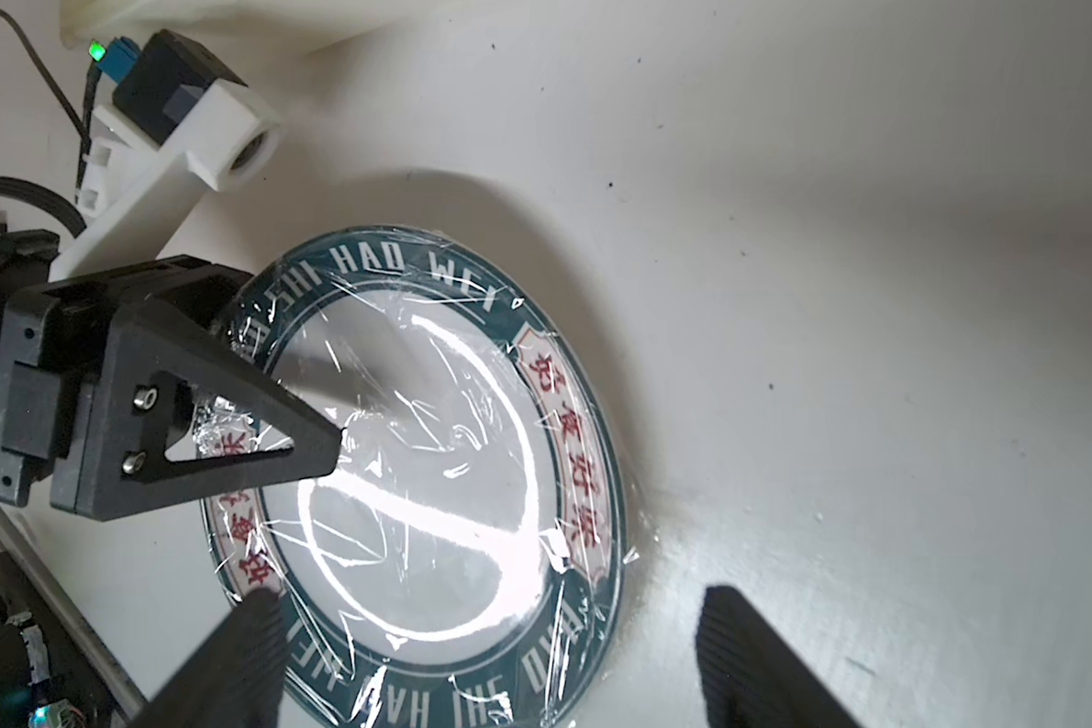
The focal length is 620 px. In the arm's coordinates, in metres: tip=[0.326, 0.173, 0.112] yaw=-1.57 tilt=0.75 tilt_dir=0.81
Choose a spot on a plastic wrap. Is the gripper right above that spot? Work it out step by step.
Plastic wrap: at (443, 561)
Going straight down, the gripper lands at: (678, 474)
Error right in the image ≈ -0.087 m
Error up in the image ≈ -0.044 m
Image right, in the arm's axes = (cos(yaw), sin(yaw)) = (cos(-1.57), sin(-1.57)) = (0.001, -1.000)
Image up, in the arm's axes = (-sin(yaw), cos(yaw)) = (1.000, 0.001)
Move = error right × image right + error up × image up = -0.087 × (0.001, -1.000) + (-0.044) × (1.000, 0.001) = (-0.044, 0.087) m
Goal = tip + move = (0.326, 0.173) + (-0.044, 0.087) = (0.282, 0.260) m
Distance to move = √((-0.044)² + 0.087²) = 0.097 m
Lined up (within 0.02 m)? 0.097 ≥ 0.02, so no
